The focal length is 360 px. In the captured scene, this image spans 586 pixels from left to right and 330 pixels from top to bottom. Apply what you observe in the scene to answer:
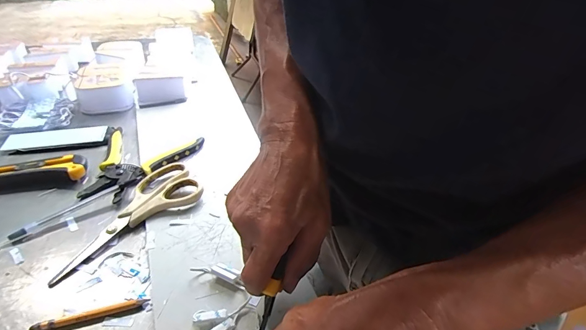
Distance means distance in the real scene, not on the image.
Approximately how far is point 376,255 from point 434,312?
8.48 inches

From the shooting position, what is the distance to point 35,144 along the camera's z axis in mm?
521

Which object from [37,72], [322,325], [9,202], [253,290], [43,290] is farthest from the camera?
[37,72]

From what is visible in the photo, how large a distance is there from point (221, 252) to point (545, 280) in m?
0.266

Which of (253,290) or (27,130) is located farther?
(27,130)

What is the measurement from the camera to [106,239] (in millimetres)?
363

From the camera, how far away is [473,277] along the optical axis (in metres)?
0.192

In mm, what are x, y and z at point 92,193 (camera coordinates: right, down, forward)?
(-240, 35, 419)

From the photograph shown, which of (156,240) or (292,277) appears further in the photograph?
(156,240)

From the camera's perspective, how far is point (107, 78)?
61.6cm

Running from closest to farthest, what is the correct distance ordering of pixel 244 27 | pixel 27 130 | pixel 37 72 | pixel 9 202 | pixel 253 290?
pixel 253 290 < pixel 9 202 < pixel 27 130 < pixel 37 72 < pixel 244 27

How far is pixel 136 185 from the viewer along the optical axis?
43.3cm

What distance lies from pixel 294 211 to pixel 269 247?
0.032 meters

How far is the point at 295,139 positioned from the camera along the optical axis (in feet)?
0.934

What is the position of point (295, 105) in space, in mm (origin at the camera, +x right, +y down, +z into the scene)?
(1, -49, 298)

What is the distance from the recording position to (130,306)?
305mm

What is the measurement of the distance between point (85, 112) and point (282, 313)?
498 millimetres

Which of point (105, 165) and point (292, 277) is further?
point (105, 165)

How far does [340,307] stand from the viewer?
20.0 centimetres

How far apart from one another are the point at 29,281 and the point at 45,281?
1.6 centimetres

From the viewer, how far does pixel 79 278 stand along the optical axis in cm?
32.8

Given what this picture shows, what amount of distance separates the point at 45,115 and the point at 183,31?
43.2 centimetres

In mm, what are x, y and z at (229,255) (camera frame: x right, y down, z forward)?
(-64, 91, 354)
